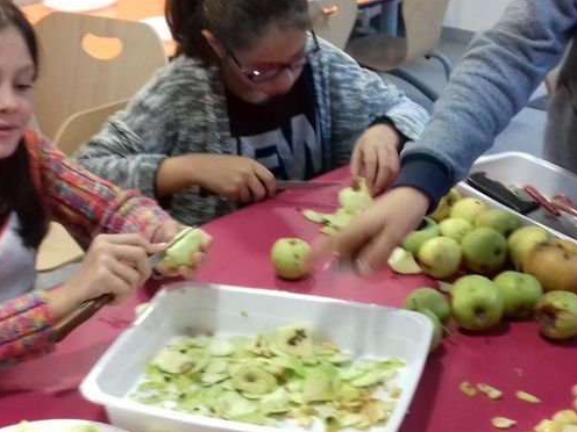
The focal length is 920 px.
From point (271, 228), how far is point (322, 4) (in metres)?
1.54

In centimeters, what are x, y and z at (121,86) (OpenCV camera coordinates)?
(-45, -35, 245)

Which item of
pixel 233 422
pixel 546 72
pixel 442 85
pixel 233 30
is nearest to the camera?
pixel 233 422

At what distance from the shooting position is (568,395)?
1.08 metres

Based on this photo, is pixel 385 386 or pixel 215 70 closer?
pixel 385 386

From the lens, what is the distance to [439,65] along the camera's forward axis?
519 cm

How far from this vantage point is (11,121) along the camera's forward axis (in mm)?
1377

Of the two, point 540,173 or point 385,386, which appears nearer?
point 385,386

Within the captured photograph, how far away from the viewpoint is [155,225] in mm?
1493

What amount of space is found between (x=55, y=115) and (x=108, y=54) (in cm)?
32

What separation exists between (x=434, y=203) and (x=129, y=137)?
0.80 meters

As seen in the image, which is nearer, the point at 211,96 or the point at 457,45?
the point at 211,96

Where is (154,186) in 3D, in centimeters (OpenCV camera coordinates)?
(-25, -6, 173)

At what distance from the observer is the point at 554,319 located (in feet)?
3.83

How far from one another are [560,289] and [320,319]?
1.08 ft

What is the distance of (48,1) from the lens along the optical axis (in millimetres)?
3326

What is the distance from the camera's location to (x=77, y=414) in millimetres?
1066

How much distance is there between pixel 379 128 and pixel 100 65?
997 mm

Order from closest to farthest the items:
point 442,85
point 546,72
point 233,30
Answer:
point 546,72
point 233,30
point 442,85

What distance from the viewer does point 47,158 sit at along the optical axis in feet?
5.10

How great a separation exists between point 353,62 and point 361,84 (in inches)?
2.9

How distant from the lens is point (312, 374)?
3.61ft

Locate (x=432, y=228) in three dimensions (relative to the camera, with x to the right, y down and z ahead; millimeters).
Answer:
(219, 19, 1397)
